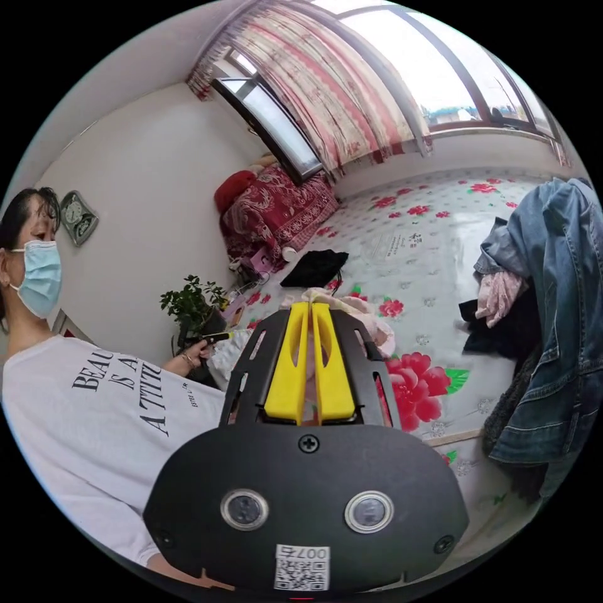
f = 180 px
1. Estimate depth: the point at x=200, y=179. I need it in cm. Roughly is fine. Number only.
126
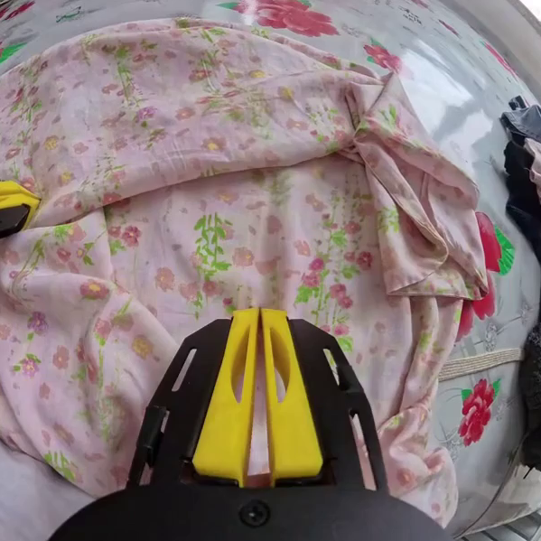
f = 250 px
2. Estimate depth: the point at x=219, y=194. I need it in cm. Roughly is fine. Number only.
18
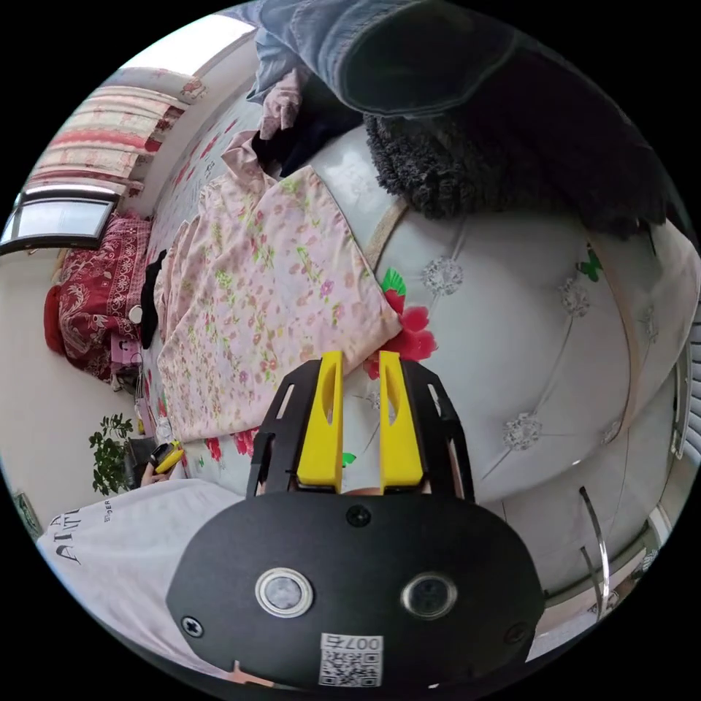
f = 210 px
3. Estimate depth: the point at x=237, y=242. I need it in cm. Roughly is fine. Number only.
28
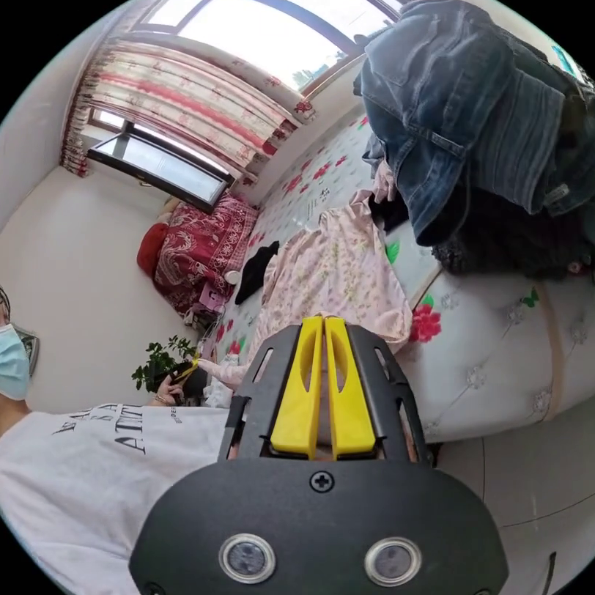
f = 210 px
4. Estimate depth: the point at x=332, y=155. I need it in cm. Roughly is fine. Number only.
116
